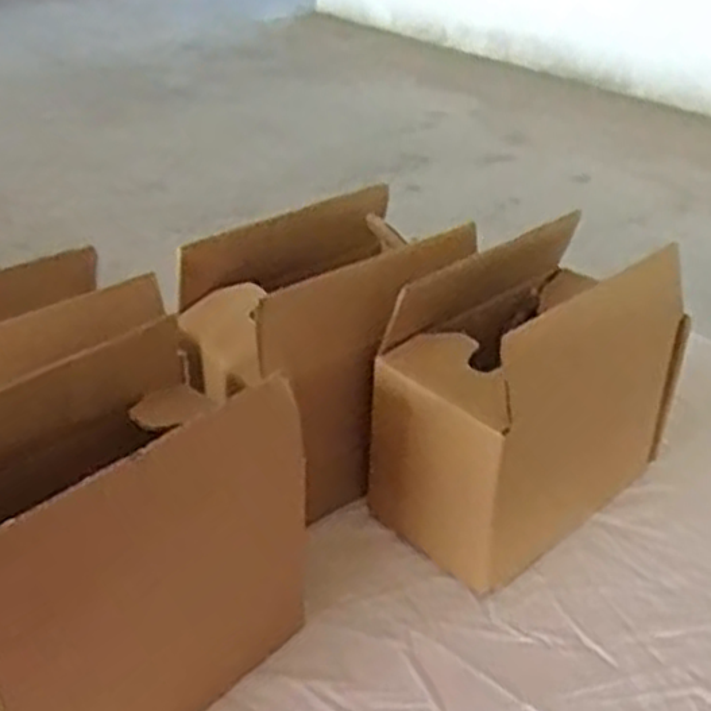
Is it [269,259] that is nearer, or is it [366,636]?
[366,636]

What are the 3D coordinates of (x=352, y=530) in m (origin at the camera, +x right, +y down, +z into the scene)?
(-0.002, 0.108, 0.576)

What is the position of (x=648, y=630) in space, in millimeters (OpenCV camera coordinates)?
(157, 149, 517)

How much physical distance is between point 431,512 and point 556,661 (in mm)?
103

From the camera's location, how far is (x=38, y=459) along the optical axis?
1.431 ft

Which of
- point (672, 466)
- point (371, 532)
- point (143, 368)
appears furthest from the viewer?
point (672, 466)

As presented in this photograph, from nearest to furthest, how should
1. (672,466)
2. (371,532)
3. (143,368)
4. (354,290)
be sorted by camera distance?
(143,368), (354,290), (371,532), (672,466)

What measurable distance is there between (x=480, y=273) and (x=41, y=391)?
0.258 metres

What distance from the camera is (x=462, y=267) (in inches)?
20.97

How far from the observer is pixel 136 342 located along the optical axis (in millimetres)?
454

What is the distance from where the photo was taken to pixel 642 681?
1.602 ft

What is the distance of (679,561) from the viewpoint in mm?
561

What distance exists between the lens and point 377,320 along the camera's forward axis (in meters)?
0.531

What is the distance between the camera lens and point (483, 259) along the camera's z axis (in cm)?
53.9

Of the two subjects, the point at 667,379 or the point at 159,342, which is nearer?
the point at 159,342

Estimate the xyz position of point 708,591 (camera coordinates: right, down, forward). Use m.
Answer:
(0.199, 0.134, 0.545)

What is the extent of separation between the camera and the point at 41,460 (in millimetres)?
438

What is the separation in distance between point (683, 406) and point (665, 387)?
11.2 centimetres

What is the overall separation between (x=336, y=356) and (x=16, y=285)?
0.189m

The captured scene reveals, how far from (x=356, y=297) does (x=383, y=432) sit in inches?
3.16

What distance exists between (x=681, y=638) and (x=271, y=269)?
31.5 centimetres

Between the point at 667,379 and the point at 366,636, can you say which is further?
the point at 667,379

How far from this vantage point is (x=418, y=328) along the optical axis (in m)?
0.544
